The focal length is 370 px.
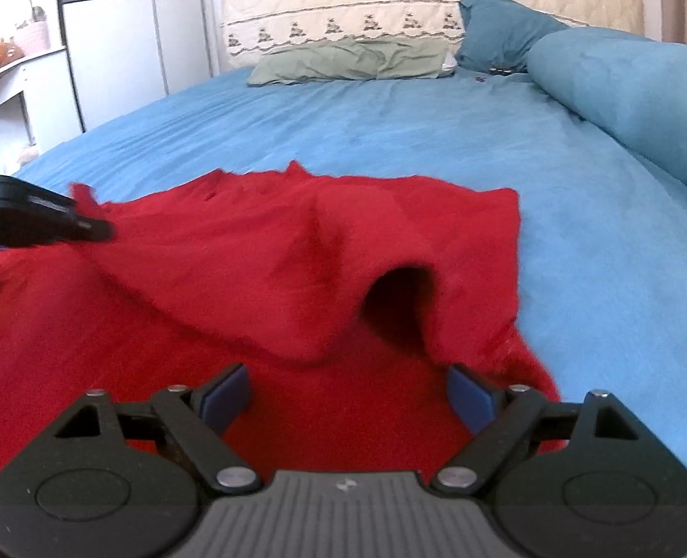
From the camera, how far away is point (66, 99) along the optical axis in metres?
0.811

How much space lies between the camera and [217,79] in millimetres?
1201

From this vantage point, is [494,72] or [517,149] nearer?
[517,149]

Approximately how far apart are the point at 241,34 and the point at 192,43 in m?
0.268

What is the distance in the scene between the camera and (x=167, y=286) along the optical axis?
0.560 feet

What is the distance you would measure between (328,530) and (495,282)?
142 mm

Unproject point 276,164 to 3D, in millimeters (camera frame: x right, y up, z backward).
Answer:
(-70, 120, -375)

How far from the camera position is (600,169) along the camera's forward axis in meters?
0.305

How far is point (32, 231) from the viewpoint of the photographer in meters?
0.159

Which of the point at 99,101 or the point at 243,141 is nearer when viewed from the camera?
the point at 243,141

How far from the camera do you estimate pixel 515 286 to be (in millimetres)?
165

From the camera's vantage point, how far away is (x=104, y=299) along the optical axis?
18.3 centimetres

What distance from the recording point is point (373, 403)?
0.125 meters

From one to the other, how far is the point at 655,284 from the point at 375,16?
1.415 metres

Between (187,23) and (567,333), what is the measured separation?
6.077 feet

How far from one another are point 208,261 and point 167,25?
1613mm

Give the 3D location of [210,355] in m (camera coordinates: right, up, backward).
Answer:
(-0.055, -0.031, -0.146)

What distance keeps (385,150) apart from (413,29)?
112.8 cm

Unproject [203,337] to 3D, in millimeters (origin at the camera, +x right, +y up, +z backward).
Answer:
(-61, -25, -154)

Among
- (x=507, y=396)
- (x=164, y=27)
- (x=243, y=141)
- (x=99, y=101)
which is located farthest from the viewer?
(x=164, y=27)

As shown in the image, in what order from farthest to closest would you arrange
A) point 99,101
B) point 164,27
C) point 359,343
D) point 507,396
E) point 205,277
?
point 164,27, point 99,101, point 205,277, point 359,343, point 507,396

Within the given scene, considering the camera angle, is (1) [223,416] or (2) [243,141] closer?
(1) [223,416]

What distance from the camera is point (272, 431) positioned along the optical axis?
0.391 feet
